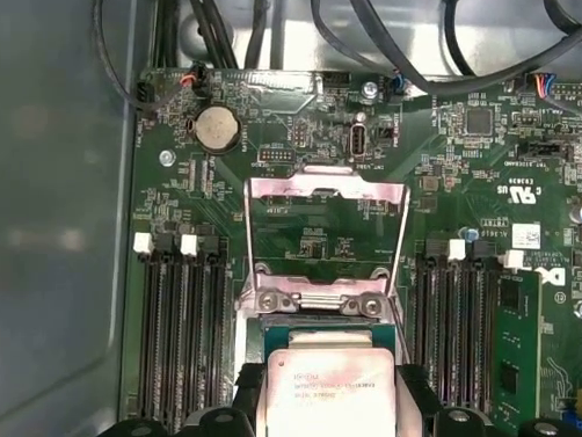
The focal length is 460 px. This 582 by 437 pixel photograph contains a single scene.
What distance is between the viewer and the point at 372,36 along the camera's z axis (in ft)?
0.556

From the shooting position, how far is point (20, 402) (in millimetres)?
147

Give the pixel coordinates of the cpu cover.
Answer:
[325,189]

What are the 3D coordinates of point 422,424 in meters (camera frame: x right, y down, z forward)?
(0.032, 0.050, 0.112)

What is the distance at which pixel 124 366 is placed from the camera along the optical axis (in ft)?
0.704

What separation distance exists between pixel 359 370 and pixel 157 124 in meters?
0.144

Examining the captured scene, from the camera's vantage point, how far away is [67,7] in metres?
0.160

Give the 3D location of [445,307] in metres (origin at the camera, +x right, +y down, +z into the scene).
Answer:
(0.070, 0.040, 0.207)

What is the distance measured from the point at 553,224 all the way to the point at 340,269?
101 millimetres

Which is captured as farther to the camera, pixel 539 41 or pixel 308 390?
pixel 539 41

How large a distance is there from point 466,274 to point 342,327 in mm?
74

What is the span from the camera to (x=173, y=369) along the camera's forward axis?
211 millimetres

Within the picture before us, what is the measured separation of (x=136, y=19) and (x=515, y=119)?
185mm

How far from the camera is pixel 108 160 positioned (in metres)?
0.200

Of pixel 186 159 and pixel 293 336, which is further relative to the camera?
pixel 186 159

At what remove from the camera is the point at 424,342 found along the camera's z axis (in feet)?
0.680

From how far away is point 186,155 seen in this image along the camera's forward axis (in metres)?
0.218

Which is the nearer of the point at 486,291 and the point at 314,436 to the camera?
the point at 314,436
